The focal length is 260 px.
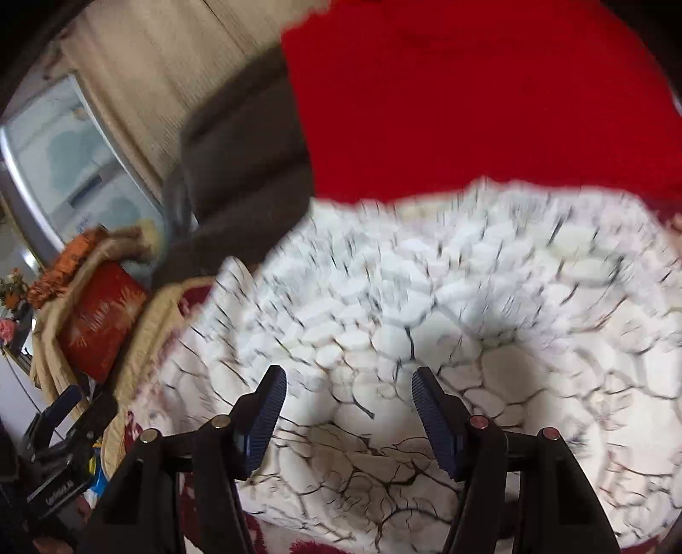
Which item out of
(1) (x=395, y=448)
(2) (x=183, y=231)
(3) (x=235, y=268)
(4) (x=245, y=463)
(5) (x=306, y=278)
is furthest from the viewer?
(2) (x=183, y=231)

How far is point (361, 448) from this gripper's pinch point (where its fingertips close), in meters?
0.05

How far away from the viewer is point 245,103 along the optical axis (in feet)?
1.39

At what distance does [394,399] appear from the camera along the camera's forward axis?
0.481 ft

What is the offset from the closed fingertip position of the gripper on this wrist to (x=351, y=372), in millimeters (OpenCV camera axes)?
(3, 12, 43)

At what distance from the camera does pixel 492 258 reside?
0.19 meters

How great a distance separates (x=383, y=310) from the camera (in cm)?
19.4

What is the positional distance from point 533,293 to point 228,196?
0.58 meters

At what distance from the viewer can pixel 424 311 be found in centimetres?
18.0

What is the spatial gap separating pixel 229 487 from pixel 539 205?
0.26 metres

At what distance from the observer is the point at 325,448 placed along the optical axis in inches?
5.57

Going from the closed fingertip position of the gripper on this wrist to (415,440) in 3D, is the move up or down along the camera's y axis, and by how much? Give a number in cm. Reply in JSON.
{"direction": "down", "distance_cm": 3.8}

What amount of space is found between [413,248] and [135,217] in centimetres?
104.4

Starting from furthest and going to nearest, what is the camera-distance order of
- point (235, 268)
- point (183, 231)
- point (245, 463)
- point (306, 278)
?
1. point (183, 231)
2. point (235, 268)
3. point (306, 278)
4. point (245, 463)

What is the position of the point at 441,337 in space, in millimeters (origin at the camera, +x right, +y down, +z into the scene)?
(62, 24, 162)

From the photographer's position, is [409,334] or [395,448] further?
[409,334]

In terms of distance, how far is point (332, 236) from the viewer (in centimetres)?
24.6

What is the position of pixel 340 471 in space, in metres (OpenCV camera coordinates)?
(-0.003, 0.096, 0.125)

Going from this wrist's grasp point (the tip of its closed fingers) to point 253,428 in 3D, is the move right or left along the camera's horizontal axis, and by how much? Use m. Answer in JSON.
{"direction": "left", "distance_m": 0.029}

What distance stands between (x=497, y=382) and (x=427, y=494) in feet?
0.23

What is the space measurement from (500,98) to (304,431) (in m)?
0.44

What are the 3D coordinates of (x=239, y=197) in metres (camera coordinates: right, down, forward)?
(-0.226, -0.219, 0.505)

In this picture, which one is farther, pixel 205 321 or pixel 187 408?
pixel 205 321

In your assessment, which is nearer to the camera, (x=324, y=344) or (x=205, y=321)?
(x=324, y=344)

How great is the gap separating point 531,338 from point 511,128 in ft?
0.97

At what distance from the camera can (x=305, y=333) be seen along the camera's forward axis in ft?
0.69

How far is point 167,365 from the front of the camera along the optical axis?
0.706ft
